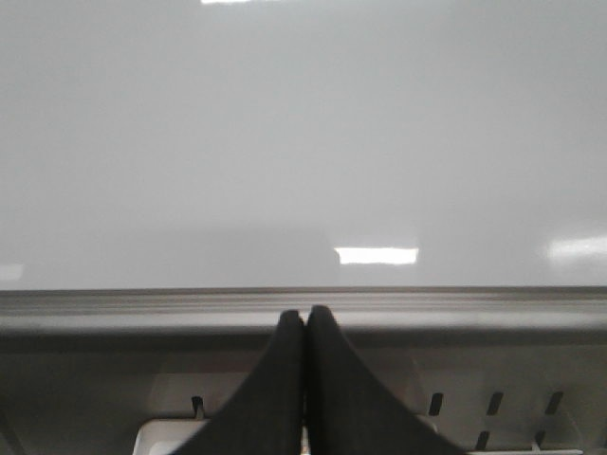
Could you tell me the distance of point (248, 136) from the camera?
220mm

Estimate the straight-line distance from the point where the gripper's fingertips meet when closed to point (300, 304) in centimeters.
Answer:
9.8

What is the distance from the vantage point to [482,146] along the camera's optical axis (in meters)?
0.218

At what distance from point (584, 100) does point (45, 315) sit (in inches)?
10.55

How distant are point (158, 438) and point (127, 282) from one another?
0.512 ft

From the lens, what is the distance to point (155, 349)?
22.1cm

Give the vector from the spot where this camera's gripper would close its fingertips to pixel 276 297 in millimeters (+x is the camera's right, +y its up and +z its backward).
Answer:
(-15, -5, -98)

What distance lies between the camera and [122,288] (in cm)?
21.6

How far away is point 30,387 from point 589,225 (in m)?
0.327

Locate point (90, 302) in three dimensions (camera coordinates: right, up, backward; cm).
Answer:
(-9.9, -3.9, -21.4)

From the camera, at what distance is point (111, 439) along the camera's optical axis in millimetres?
333

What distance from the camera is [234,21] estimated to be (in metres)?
0.225

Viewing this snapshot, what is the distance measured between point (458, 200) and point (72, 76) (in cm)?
19.2

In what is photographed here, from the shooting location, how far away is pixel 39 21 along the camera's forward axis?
225 mm

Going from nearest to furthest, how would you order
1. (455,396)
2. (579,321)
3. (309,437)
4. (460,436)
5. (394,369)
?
(309,437)
(579,321)
(394,369)
(455,396)
(460,436)

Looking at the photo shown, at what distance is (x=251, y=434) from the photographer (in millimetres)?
65

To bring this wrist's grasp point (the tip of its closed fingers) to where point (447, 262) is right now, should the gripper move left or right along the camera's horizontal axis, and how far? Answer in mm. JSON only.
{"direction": "right", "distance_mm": 64}

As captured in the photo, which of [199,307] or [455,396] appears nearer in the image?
[199,307]

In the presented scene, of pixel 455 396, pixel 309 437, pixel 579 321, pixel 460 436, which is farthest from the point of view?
pixel 460 436

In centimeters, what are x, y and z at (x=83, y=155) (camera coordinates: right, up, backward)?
(-10.5, 2.9, -22.0)

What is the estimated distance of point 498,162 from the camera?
21.8 cm

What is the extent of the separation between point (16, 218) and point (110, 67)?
8.3 cm

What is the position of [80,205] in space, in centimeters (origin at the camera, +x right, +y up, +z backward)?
(-10.6, 0.6, -21.8)

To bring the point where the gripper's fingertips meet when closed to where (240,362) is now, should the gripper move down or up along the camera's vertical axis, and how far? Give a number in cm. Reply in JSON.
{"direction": "down", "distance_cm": 5.4}

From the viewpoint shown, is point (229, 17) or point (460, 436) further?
point (460, 436)

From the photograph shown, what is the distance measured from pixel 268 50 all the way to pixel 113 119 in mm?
81

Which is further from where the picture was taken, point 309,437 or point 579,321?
point 579,321
